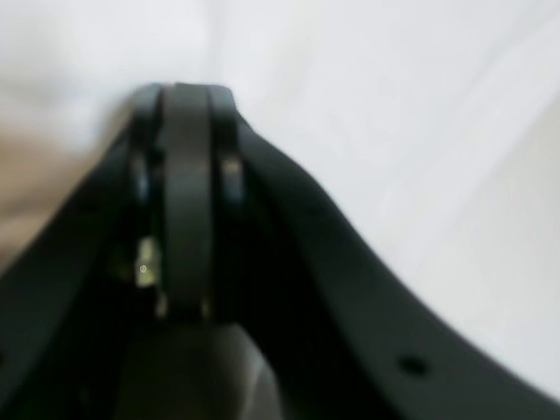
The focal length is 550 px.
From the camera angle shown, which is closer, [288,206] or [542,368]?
[288,206]

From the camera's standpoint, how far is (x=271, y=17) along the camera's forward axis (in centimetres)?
12.7

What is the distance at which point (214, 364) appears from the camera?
0.382 feet

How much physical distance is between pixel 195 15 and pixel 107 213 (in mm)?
62

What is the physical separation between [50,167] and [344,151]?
0.067 m

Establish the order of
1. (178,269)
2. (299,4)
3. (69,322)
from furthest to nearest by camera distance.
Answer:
1. (299,4)
2. (178,269)
3. (69,322)

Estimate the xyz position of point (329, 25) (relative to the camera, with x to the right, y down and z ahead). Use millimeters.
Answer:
(11, -44, 130)

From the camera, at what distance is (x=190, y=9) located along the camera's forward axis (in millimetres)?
123

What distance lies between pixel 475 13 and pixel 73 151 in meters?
0.098

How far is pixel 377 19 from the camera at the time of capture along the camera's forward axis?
13.1cm

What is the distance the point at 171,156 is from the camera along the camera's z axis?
92mm

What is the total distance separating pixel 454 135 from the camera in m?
0.131

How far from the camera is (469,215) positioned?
135 millimetres

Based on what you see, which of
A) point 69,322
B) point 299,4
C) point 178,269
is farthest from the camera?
point 299,4

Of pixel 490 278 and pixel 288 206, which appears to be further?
pixel 490 278

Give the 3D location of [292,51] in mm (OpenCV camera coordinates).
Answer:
(2, -37, 128)

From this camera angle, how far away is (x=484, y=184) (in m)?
0.134

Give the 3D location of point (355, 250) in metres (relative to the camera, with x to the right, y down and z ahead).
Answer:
(0.010, 0.005, 0.078)

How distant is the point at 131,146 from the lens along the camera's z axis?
3.74 inches

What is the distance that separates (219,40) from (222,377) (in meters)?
0.074

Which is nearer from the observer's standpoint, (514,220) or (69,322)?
(69,322)

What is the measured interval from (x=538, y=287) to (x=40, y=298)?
115mm

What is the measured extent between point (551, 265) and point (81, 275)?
0.112 metres
